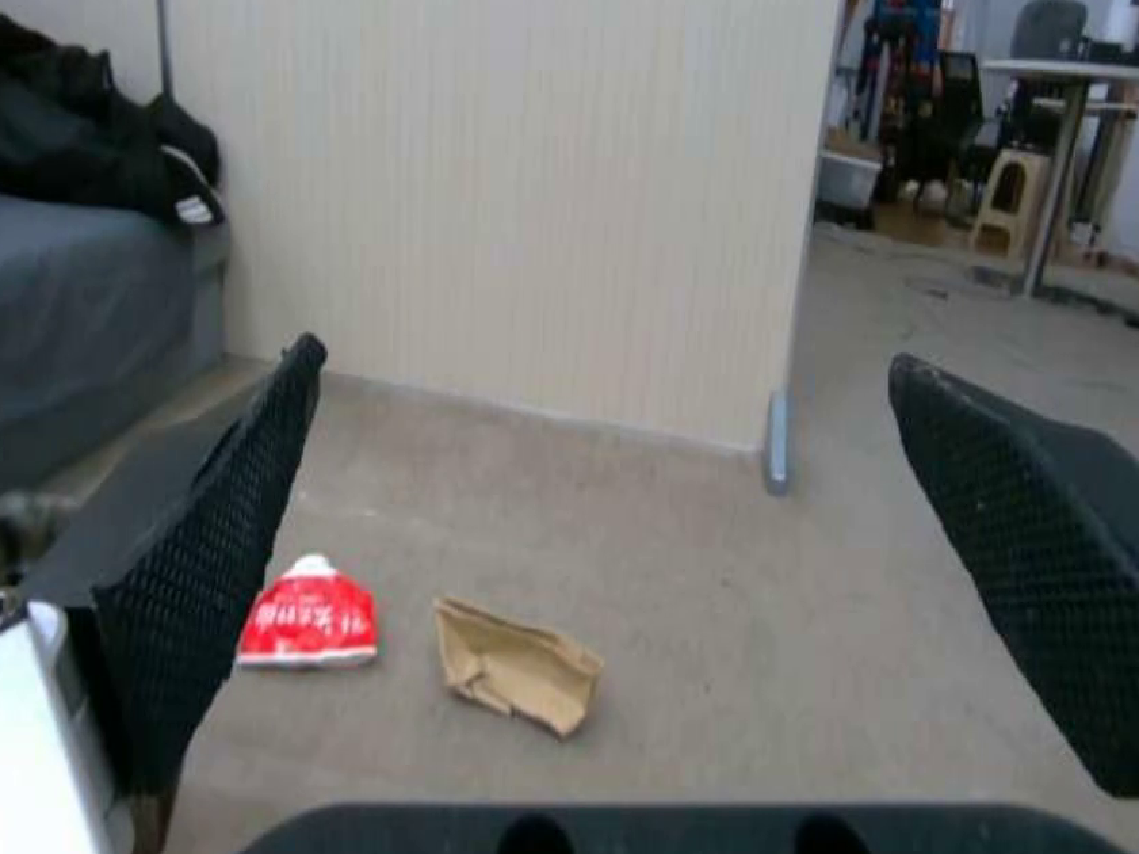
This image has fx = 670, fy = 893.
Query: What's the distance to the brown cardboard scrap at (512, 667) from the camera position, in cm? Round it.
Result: 76 cm
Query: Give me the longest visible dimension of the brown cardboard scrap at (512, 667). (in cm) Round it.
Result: 18 cm
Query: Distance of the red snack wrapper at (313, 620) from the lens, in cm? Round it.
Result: 79 cm
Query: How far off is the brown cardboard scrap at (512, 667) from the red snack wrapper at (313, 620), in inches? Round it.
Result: 10 in
